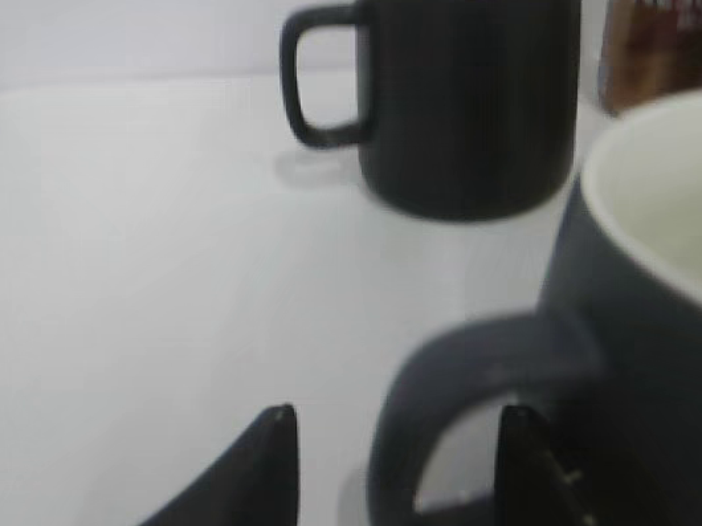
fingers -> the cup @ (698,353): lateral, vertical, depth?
right: 3.8 centimeters, up: 3.7 centimeters, back: 2.4 centimeters
